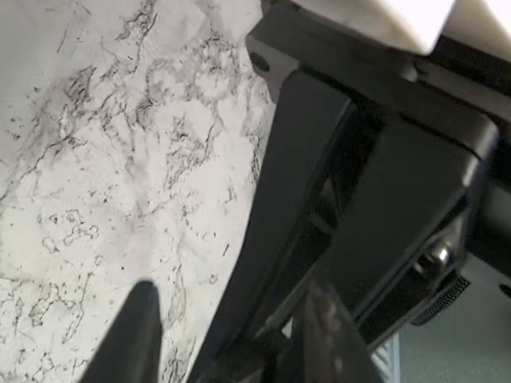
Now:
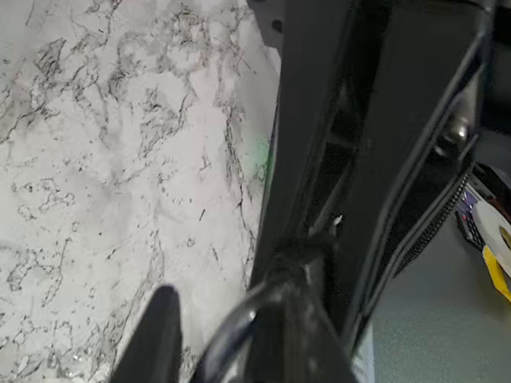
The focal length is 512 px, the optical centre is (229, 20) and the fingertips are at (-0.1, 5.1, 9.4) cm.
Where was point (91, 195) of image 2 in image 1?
[115, 228]
